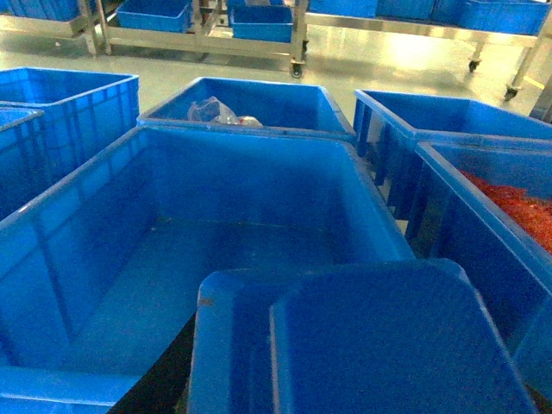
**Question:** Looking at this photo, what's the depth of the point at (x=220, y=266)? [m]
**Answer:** 0.491m

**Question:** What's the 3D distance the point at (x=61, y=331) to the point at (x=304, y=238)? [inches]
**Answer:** 13.5in

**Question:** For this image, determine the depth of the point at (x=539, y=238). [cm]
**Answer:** 44.2cm

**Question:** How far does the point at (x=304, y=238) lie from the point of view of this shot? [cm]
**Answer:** 55.9cm

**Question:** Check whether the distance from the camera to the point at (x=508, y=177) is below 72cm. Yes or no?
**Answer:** yes

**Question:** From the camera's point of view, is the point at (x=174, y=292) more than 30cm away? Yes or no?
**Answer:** yes

